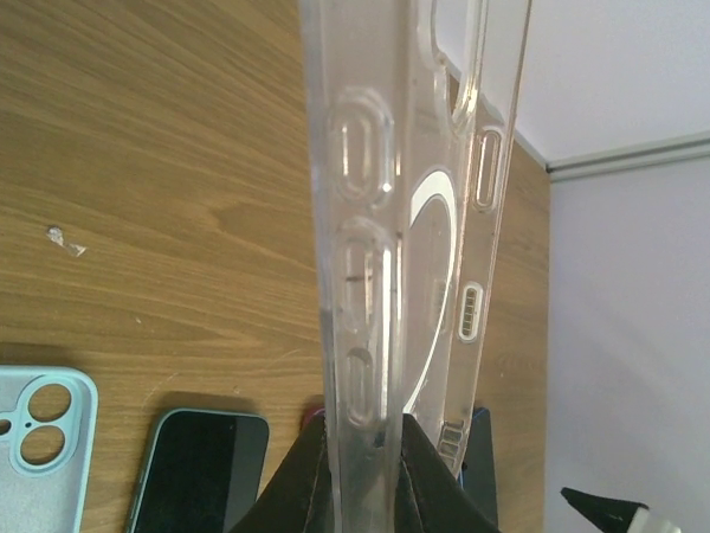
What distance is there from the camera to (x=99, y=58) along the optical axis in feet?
0.743

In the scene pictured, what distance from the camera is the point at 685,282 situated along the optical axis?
62.6 cm

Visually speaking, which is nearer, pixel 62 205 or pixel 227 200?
pixel 62 205

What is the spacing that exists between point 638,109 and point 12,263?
25.92 inches

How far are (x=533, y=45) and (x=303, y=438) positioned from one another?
0.506 m

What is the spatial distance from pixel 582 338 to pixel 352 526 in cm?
72.8

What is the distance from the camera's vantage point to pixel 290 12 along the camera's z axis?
0.323 metres

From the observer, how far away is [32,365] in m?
0.197

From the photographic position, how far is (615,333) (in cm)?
67.0

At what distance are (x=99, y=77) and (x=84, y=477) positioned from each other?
18.6 centimetres

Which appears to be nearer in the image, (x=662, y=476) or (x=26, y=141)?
(x=26, y=141)

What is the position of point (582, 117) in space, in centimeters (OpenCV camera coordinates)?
(29.9, -19.5, 60.5)

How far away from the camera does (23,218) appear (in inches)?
7.81

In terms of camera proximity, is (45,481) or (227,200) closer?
(45,481)

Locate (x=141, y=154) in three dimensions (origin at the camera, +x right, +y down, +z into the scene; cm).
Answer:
(-10.9, -5.7, 23.9)

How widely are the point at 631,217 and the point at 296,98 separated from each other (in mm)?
583

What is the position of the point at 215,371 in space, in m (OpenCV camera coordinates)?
(-0.079, 0.060, 0.263)

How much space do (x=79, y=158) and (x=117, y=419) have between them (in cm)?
12.5

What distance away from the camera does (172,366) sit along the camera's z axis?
0.244 metres

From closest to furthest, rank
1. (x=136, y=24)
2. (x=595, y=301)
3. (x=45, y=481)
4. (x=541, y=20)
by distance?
(x=45, y=481)
(x=136, y=24)
(x=541, y=20)
(x=595, y=301)

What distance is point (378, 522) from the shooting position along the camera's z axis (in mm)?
62

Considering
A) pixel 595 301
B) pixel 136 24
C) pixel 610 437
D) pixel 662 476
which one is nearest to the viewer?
pixel 136 24

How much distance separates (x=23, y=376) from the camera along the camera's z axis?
0.627 feet
